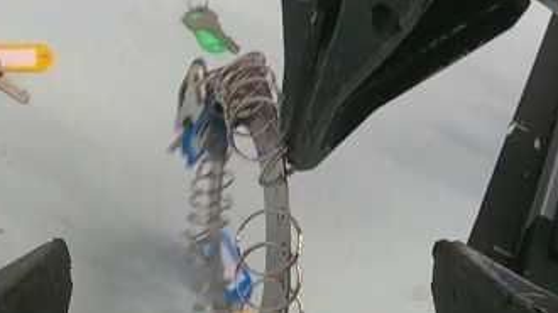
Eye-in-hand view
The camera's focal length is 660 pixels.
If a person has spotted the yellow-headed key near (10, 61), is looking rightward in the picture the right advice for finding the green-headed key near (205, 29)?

Yes.

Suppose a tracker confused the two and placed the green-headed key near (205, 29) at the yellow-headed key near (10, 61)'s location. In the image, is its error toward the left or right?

Left.

